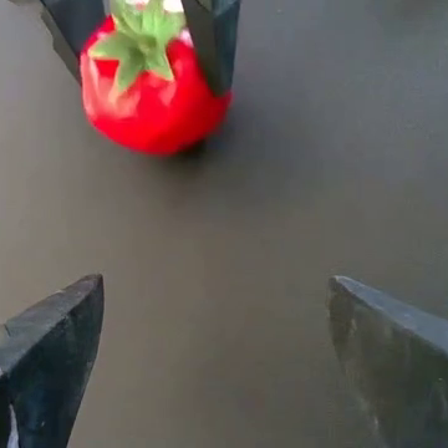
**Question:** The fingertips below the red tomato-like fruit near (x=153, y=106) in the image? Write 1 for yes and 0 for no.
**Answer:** 1

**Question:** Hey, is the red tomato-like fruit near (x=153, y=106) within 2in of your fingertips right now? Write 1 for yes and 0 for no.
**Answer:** 0

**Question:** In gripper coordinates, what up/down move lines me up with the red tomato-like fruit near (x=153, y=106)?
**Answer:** up 1.8in

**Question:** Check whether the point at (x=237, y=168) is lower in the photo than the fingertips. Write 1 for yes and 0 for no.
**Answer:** 0

